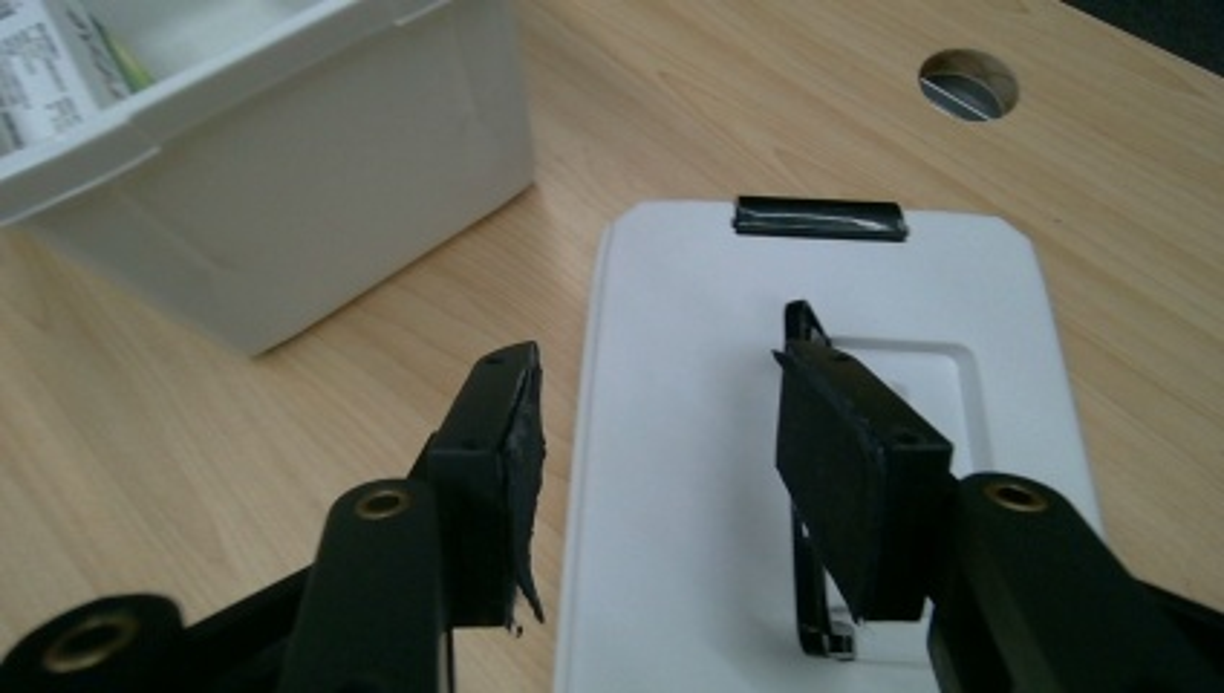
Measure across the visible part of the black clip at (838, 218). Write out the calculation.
Physical size ≈ 6.7 cm
Edges: (734, 214), (904, 222)
Apparent size = sqrt((904 - 734)^2 + (222 - 214)^2) = 170 px
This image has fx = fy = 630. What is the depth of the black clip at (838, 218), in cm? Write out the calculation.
Distance from the camera = focal length * physical size / apparent size = 630 * 6.7 / 170 = 24.8 cm
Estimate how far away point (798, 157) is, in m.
0.298
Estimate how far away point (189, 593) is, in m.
0.228
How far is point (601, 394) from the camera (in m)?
0.228
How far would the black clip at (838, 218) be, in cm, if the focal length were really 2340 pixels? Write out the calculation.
Distance from the camera = focal length * physical size / apparent size = 2340 * 6.7 / 170 = 92.2 cm
